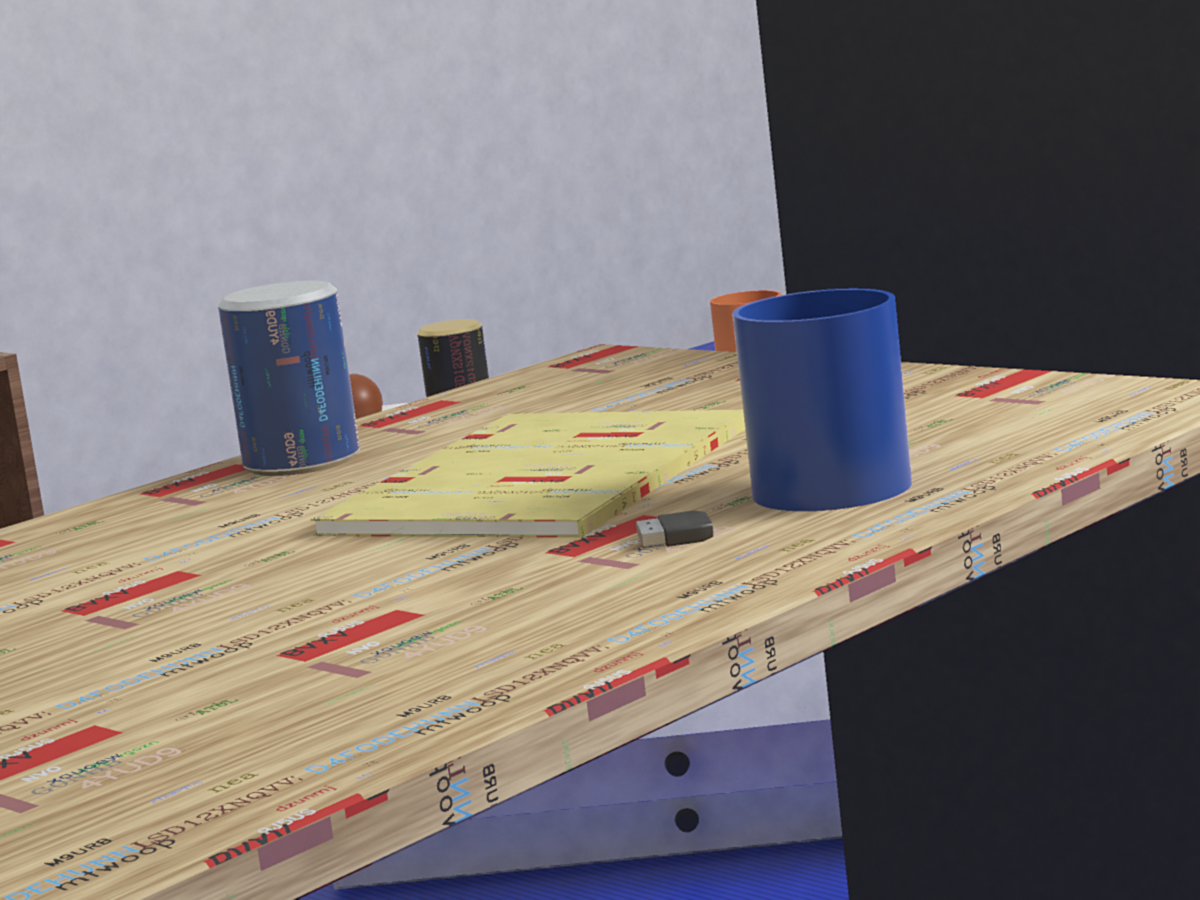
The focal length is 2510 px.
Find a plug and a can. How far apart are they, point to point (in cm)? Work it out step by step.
Plug: at (675, 529), depth ≈ 128.2 cm
Can: at (289, 377), depth ≈ 153.5 cm
Gap across the image ≈ 24.3 cm
Depth gap = 153.5 − 128.2 = 25.3 cm
Total distance = √(gap across the image² + depth gap²) = √(24.3² + 25.3²) = 35.1 cm
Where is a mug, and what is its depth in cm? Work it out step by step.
Pixel: (823, 399)
Opposite edges: (743, 408), (903, 392)
Apparent size = √((903 − 743)² + (408 − 392)²) = 161 px
Actual size ≈ 8.5 cm
Depth = focal length × actual size / apparent size = 2510 × 8.5 / 161 = 132.5 cm
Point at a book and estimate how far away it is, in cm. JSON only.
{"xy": [534, 475], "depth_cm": 143.2}
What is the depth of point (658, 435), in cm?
149.4
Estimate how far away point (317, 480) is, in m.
1.529
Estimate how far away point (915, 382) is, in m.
1.599
